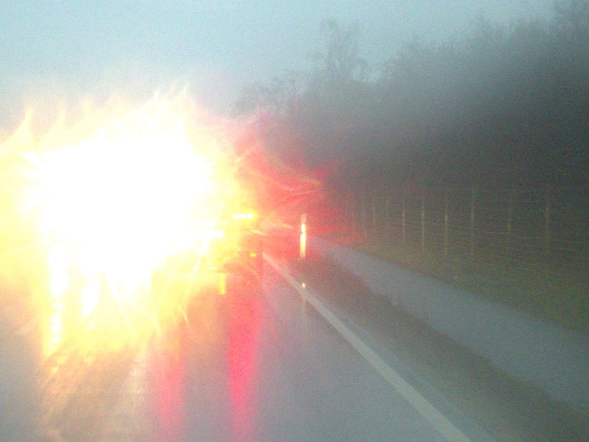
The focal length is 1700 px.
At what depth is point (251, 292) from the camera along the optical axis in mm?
25423

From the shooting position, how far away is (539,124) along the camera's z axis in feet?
132

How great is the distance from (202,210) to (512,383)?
11982mm

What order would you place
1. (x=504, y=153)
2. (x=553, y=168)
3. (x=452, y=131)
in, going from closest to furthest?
1. (x=553, y=168)
2. (x=504, y=153)
3. (x=452, y=131)

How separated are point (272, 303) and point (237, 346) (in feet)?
2.70

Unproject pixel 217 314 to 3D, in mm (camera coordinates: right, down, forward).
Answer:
(-1147, 1392, 25434)

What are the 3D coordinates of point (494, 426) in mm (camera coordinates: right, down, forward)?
(1358, 1385, 11651)

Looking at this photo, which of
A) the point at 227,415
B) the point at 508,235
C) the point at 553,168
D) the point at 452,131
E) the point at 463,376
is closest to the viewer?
the point at 463,376

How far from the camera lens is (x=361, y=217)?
131 feet

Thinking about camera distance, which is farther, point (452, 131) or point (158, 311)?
point (452, 131)

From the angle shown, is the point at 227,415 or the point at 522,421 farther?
the point at 227,415

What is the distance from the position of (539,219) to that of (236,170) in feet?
52.7

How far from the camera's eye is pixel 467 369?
1502 centimetres

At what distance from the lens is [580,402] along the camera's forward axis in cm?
1295

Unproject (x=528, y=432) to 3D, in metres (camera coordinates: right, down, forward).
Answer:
(1.56, 1.40, 11.46)

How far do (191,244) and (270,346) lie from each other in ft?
6.27

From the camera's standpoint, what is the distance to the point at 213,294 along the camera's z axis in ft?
84.1

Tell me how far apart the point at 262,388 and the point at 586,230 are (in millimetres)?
14248

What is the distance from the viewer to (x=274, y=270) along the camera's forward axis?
25.4m

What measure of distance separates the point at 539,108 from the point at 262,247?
666 inches

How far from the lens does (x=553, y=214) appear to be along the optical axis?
132ft

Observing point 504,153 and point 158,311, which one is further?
point 504,153

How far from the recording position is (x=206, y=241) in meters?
25.4
